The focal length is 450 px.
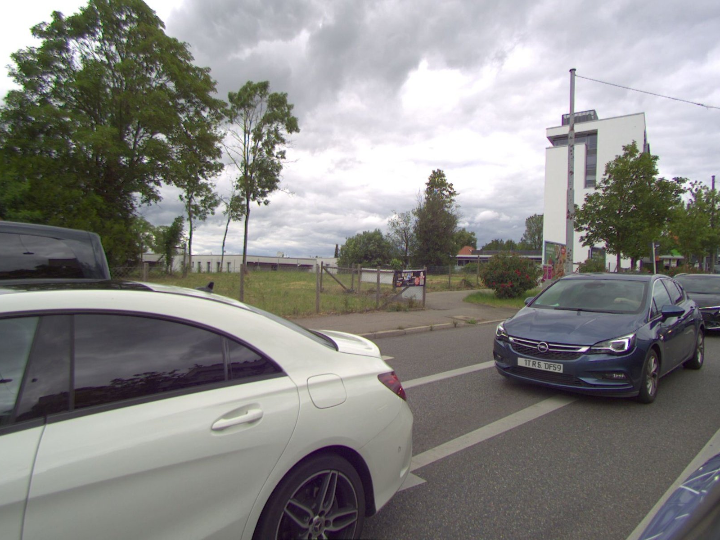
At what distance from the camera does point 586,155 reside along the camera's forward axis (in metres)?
72.8

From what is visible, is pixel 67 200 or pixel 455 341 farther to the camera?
pixel 67 200

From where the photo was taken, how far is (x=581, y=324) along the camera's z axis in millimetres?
5315

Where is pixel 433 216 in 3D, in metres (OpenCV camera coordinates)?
(9.69, -6.83, 59.66)

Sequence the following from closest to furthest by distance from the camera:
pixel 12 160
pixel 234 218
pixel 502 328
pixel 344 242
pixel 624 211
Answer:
pixel 502 328
pixel 12 160
pixel 624 211
pixel 234 218
pixel 344 242

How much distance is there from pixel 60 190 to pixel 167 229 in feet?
20.9

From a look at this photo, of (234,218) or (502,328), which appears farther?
(234,218)

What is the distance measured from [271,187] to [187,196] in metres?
10.5

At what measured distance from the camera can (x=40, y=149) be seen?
2081 cm

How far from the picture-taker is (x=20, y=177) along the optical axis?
1965 cm

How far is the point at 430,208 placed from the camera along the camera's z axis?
196ft

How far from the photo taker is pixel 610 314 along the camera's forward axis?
546cm

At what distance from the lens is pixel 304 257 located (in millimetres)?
79239

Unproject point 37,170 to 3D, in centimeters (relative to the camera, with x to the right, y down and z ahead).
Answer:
(-1503, -445, 1996)

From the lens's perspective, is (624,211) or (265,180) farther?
(265,180)

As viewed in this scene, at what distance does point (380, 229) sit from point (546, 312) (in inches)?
2057

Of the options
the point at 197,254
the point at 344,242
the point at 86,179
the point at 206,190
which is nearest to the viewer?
the point at 86,179

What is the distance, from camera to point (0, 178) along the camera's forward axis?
61.0 ft

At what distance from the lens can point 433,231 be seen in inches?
2334

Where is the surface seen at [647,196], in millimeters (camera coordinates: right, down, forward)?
(16646, -4113, 26864)

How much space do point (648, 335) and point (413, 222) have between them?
5509 cm

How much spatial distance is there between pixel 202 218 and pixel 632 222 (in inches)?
1258

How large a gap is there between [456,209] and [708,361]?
2374 inches
